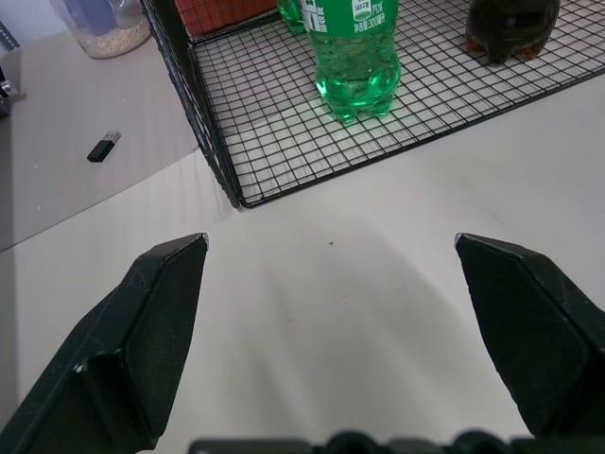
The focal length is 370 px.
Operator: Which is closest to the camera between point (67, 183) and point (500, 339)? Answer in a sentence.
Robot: In the depth comparison of point (67, 183) and point (500, 339), the closer one is point (500, 339).
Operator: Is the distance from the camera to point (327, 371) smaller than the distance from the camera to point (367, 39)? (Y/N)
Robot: Y
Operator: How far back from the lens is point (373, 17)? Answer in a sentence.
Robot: Point (373, 17) is at a depth of 21.3 cm.
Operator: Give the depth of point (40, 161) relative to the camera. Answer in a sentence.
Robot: The image puts point (40, 161) at a depth of 33.8 cm.
